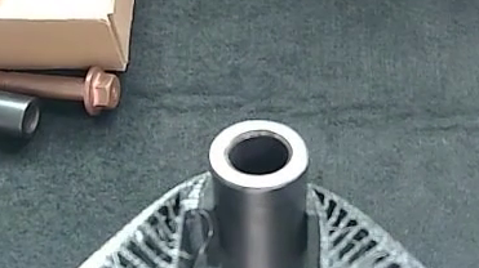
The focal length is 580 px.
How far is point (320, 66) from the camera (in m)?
0.279
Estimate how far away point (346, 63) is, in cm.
28.1
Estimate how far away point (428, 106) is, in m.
0.274
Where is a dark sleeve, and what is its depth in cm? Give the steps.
Pixel: (257, 210)
Opposite edges: (214, 210), (307, 211)
Size in pixels = √((307 − 214)² + (211 − 210)²) = 93 px
Physical size ≈ 1.9 cm
Depth = focal length × physical size ÷ size in pixels = 580 × 1.9 ÷ 93 = 11.8 cm
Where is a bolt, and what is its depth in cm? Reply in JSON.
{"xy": [30, 83], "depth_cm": 25.2}
